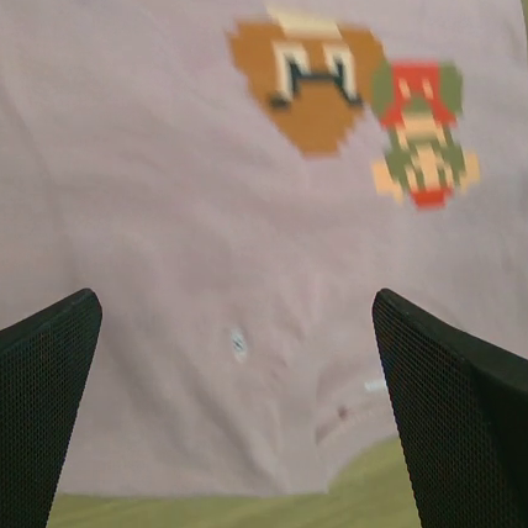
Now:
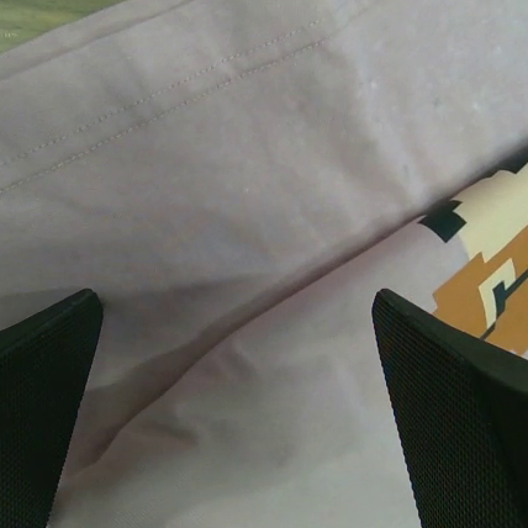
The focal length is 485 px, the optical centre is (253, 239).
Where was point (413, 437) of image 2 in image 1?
on the gripper
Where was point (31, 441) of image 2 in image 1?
on the gripper
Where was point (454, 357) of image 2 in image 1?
on the gripper
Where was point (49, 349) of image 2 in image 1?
on the gripper
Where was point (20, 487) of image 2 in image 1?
on the gripper
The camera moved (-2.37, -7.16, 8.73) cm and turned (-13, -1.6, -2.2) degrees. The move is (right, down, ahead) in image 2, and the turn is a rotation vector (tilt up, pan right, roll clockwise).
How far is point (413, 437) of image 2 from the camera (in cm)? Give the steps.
Match in image 1: it moves with the camera, so can't triangulate
Estimated depth ≈ 11.3 cm
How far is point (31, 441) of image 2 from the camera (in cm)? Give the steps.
Match in image 1: it moves with the camera, so can't triangulate
Estimated depth ≈ 10.4 cm
